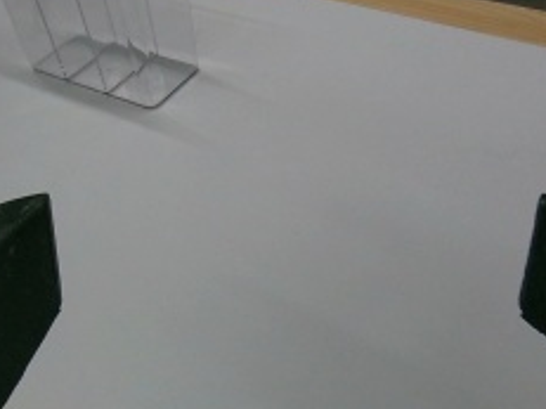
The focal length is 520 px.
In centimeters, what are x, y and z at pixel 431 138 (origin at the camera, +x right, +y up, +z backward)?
(9.5, 4.0, -31.6)

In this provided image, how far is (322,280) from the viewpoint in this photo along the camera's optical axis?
0.25 meters

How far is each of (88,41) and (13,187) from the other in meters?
0.11

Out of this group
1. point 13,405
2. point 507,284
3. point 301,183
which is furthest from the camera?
point 301,183

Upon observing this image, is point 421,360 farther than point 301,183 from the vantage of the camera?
No

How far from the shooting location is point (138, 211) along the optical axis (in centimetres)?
28.4

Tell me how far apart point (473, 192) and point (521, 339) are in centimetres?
8.6

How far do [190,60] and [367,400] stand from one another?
0.834 feet

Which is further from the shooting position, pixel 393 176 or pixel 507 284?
pixel 393 176

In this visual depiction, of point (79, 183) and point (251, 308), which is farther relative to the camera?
point (79, 183)

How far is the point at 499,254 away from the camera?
0.26m

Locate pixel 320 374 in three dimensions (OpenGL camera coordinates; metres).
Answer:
(0.019, -0.071, -0.219)

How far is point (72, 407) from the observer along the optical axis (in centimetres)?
21.1

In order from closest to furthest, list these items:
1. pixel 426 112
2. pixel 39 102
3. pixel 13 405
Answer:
pixel 13 405 → pixel 426 112 → pixel 39 102

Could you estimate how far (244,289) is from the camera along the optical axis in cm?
24.8

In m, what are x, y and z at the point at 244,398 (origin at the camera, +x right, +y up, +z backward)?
(-0.012, -0.079, -0.213)

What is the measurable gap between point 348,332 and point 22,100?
0.28 meters

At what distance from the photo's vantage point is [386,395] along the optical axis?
21.3cm

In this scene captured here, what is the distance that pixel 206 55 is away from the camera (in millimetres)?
389

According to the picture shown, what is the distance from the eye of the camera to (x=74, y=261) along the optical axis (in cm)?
26.2

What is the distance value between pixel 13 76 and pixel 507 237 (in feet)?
1.18

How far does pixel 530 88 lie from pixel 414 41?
0.09 m

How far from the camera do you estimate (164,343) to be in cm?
23.0
